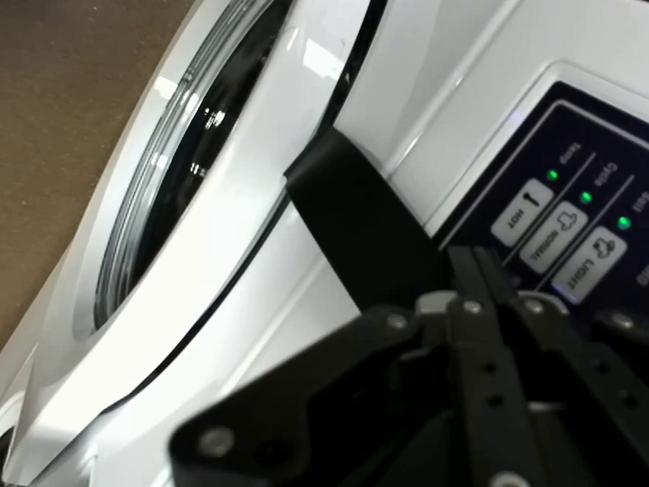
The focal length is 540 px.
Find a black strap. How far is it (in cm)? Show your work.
Position in the image: (367, 222)
Edge pixels: (326, 257), (399, 199)
Size in the image = √((399 − 326)² + (257 − 199)²) = 93 px
Actual size ≈ 3.8 cm
Distance = focal length × actual size ÷ size in the image = 540 × 3.8 ÷ 93 = 22.1 cm
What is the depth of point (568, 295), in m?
0.162
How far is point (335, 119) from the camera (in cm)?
31.2
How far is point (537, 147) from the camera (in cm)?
18.8
